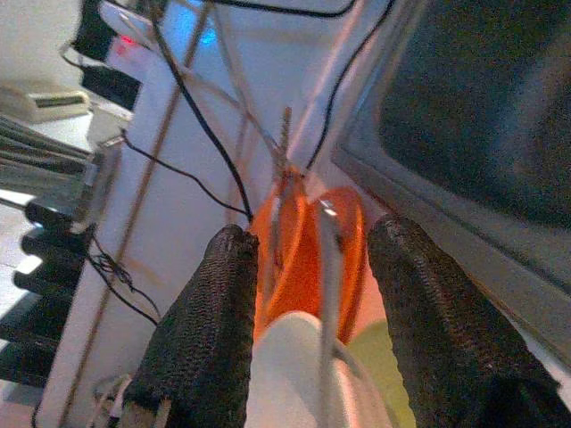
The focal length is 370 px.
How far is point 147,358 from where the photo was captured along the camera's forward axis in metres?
0.06

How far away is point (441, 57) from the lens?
36.5cm

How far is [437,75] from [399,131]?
8.2 cm

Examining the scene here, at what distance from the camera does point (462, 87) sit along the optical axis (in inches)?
14.57

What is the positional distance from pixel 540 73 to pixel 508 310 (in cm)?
33.2

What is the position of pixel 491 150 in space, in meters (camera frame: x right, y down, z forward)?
(0.209, -0.068, 0.365)

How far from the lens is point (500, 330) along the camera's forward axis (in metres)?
0.06

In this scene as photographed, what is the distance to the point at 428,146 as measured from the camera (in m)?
0.34

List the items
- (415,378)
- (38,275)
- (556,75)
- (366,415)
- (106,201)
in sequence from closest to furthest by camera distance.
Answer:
(415,378) → (366,415) → (556,75) → (106,201) → (38,275)

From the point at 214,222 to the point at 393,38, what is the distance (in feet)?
1.02

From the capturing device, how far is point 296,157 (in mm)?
474

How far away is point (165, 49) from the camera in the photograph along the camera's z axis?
0.39 meters

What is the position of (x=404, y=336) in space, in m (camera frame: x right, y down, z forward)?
(0.024, 0.025, 0.075)

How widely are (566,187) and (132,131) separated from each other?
1.499 feet

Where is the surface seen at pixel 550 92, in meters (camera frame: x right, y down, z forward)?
(0.267, -0.126, 0.359)

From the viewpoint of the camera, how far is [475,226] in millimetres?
183

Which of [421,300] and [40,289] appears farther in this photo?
[40,289]

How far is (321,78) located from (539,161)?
0.26m

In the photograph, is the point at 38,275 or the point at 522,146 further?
the point at 38,275

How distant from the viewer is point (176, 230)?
1.599 ft

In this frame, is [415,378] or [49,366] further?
[49,366]

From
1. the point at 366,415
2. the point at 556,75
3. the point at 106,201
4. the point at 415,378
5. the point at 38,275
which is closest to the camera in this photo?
the point at 415,378

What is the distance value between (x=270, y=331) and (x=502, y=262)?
11.9cm
